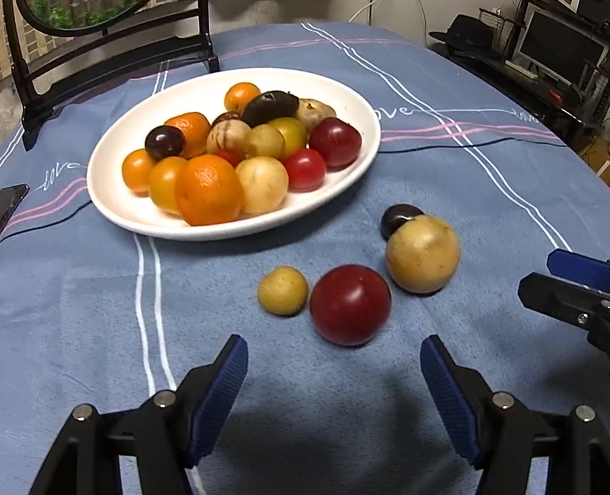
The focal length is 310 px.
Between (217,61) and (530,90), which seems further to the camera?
(530,90)

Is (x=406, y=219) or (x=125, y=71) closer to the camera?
(x=406, y=219)

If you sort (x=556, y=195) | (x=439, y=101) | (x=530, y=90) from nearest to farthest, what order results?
(x=556, y=195) < (x=439, y=101) < (x=530, y=90)

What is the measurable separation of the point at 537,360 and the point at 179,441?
0.639 ft

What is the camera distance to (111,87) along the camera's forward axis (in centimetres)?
40.4

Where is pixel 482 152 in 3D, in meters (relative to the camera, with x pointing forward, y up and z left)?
(0.267, 0.101, -0.181)

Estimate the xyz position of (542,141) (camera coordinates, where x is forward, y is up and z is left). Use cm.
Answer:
(29.7, 14.6, -30.9)

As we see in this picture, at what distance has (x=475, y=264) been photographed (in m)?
0.187

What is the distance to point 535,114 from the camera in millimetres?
735

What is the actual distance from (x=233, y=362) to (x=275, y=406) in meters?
0.052

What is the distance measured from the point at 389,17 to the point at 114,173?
1.296 m

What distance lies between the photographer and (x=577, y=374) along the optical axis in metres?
0.128

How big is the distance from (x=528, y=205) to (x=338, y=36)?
482 mm

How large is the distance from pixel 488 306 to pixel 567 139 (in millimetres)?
1129

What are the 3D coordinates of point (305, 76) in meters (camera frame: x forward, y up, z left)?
(0.302, 0.190, 0.003)

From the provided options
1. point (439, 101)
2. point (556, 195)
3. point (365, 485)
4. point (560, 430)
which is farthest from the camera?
point (439, 101)

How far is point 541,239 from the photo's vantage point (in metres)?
0.199

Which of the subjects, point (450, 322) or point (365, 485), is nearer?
point (365, 485)

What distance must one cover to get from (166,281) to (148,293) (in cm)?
1.5

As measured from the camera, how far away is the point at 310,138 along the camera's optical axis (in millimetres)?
221

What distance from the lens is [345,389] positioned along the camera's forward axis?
0.140 meters

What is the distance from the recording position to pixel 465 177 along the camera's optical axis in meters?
0.244

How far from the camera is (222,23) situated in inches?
34.44
